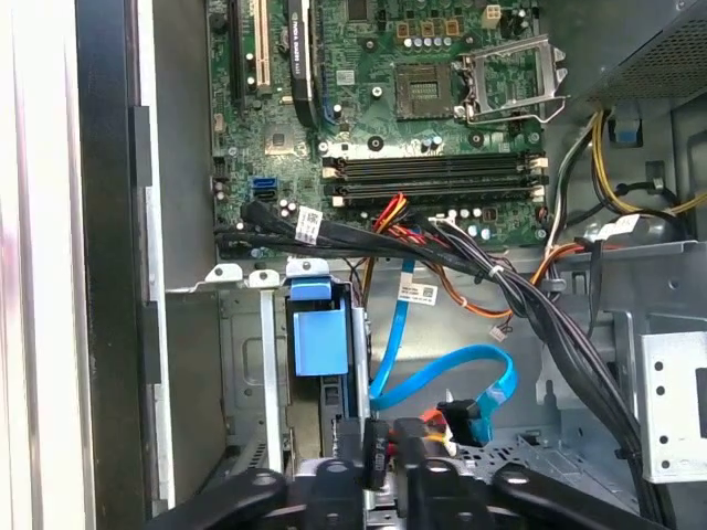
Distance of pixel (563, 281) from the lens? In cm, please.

29.3

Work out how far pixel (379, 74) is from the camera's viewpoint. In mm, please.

327

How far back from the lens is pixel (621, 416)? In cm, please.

20.8

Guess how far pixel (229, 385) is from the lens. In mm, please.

332

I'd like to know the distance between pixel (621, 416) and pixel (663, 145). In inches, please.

9.5

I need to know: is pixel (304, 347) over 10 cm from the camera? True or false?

true

